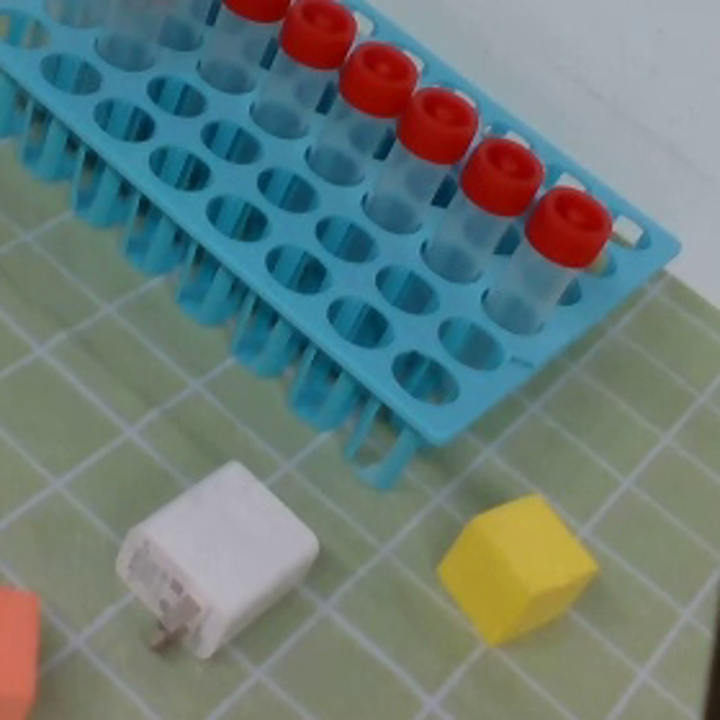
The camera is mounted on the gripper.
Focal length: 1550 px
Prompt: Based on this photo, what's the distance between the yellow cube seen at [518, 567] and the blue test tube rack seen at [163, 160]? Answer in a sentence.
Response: The yellow cube seen at [518, 567] and the blue test tube rack seen at [163, 160] are 21.7 cm apart.

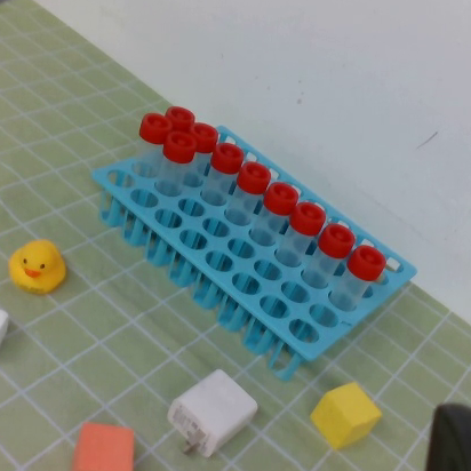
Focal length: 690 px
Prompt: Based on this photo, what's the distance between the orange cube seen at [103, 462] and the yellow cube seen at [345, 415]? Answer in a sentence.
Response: The orange cube seen at [103, 462] and the yellow cube seen at [345, 415] are 19.9 cm apart.

